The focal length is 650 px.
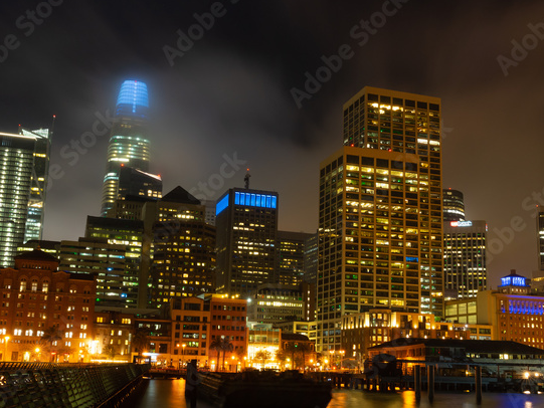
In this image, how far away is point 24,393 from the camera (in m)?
18.7

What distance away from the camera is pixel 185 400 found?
73.8 m

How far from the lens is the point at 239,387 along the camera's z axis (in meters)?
63.0

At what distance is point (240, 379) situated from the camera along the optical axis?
6496 centimetres

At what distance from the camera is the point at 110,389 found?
48436mm

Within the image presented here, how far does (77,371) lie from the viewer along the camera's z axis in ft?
107

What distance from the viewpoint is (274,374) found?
71847 millimetres

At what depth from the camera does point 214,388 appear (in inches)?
2895
